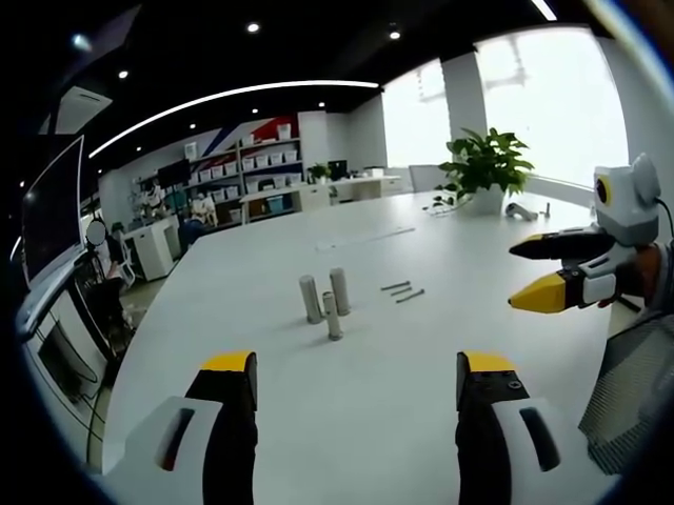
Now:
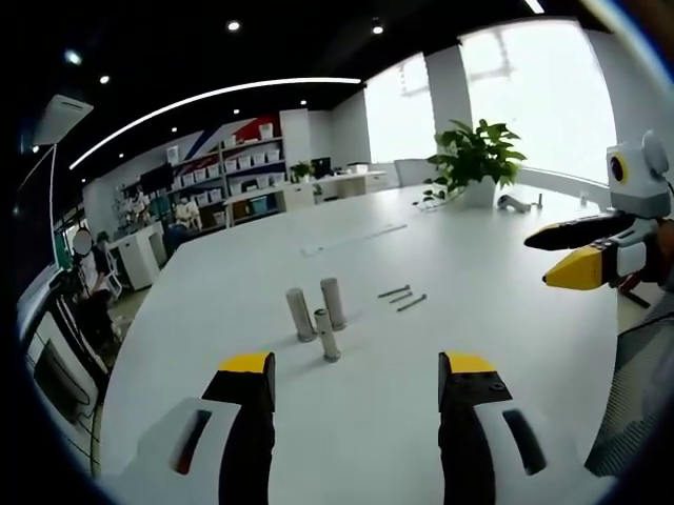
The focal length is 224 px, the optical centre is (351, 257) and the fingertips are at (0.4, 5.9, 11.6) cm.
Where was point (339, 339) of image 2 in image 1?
[343, 322]
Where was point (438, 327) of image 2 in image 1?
[433, 318]
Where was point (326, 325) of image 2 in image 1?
[332, 308]
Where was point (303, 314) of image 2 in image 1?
[313, 299]
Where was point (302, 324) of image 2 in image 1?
[312, 308]
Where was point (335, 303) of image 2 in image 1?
[341, 292]
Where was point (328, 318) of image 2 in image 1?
[334, 303]
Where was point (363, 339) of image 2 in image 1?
[365, 323]
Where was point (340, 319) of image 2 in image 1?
[345, 305]
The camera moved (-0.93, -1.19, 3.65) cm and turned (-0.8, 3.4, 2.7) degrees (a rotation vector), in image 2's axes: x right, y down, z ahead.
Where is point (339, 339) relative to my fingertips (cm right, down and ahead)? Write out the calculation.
Same point in image 1: (343, 322)
Lens distortion: small
Without the rotation = (343, 322) rotated by (0.8, -3.4, -2.7) degrees = (333, 319)
Shift in y = 319 - 339 = -20 px
Pixels from centre = 319 - 257 = 62 px
Depth = (focal length * move down - pixels from centre * move ahead) / shift = (224 * (-1.19) - 62 * 3.65) / (-20) = (-266.56 - 226.3) / (-20) = -492.86 / (-20) = 24.6 cm
Right of the camera ≈ -1.4 cm
Down from the camera ≈ 9.5 cm
From the fingertips = (right, down, depth) - fingertips = (-1.4, 9.5, 24.6) - (0.4, 5.9, 11.6) = (-1.8, 3.6, 13.0) cm
Between the fingers? no
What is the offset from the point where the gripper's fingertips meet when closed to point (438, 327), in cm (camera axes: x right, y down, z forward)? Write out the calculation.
Same point in image 1: (433, 318)
Lens distortion: too large to triangulate
Depth ≈ 24.4 cm
Right of the camera ≈ 10.4 cm
Down from the camera ≈ 8.4 cm
From the fingertips = (right, down, depth) - fingertips = (10.4, 8.4, 24.4) - (0.4, 5.9, 11.6) = (10.0, 2.5, 12.8) cm
Between the fingers? no
